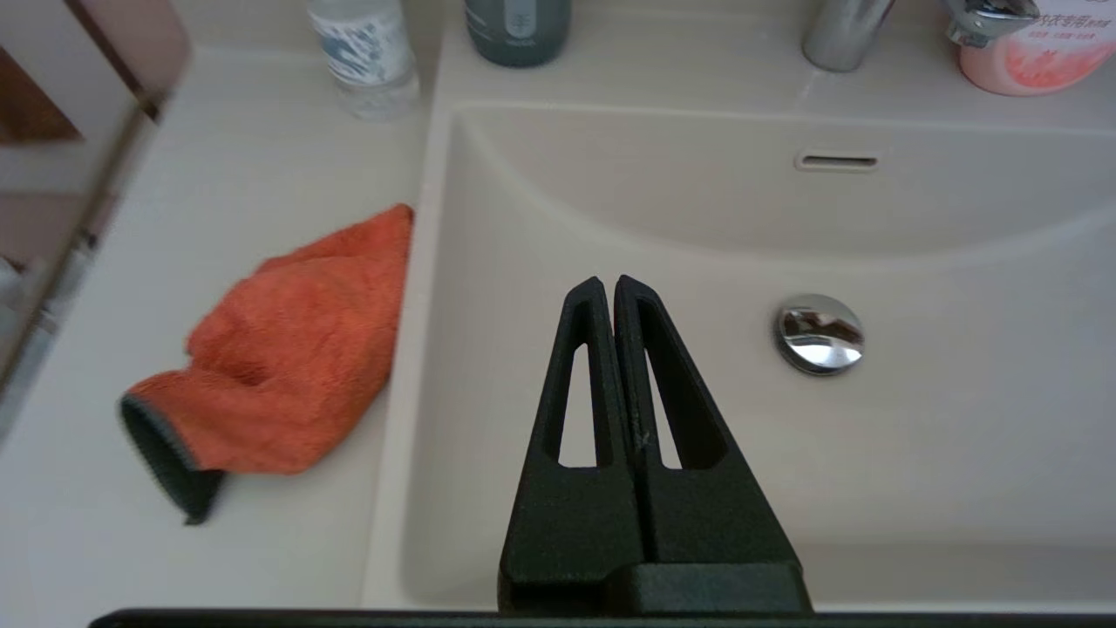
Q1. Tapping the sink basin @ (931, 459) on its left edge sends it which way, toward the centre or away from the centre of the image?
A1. away from the centre

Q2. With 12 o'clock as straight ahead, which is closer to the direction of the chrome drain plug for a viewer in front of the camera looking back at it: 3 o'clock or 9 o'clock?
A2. 9 o'clock

